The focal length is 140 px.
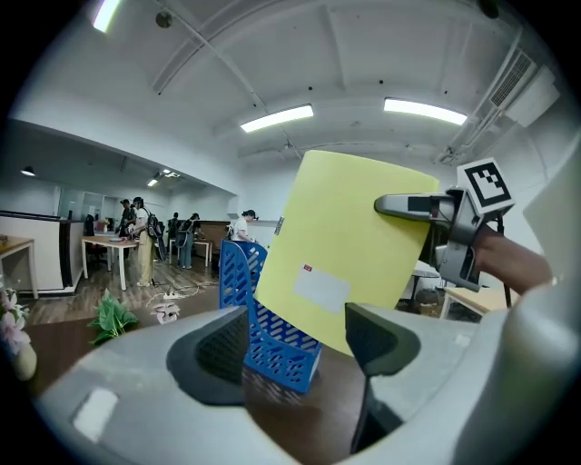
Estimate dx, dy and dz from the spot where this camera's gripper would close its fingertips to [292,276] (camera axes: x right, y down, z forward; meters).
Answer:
(-0.012, 0.016, 0.128)

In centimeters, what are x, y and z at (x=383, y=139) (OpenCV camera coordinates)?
(165.5, -184.3, 197.7)

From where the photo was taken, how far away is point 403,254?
17.0 cm

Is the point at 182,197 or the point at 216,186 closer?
the point at 216,186

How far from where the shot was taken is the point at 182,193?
4399 millimetres

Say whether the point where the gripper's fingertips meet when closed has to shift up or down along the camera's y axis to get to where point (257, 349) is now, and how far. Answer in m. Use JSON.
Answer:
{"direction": "down", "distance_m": 0.191}

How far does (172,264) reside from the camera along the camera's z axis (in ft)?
9.82

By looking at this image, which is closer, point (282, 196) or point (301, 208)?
point (301, 208)

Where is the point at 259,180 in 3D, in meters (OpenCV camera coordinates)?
(-0.919, -1.472, 3.299)

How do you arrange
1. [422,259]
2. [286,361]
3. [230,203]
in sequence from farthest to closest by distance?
[230,203] → [286,361] → [422,259]

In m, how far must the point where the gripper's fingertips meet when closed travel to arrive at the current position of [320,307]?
0.13

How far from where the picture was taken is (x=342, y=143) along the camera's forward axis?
2.23 metres

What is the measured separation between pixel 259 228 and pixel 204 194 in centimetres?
250.3

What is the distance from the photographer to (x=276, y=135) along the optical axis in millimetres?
2521

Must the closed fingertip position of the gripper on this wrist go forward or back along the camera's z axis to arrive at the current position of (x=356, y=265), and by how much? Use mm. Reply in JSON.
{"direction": "forward", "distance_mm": 91}

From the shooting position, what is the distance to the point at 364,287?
0.19 metres

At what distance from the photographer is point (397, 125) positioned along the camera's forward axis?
1666mm

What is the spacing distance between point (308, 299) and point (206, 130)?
362.7cm

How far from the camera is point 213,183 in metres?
2.65

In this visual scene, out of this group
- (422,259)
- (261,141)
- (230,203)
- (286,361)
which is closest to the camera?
(422,259)

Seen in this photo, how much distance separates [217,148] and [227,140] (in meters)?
0.37

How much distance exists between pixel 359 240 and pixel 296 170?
10.453 ft

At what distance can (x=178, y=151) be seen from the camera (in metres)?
1.79

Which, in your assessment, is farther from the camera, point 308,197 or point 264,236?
point 264,236

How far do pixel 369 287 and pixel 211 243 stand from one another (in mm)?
4426

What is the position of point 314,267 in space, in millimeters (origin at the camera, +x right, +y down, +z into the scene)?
(33, 50, 226)

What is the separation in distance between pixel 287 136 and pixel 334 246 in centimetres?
272.5
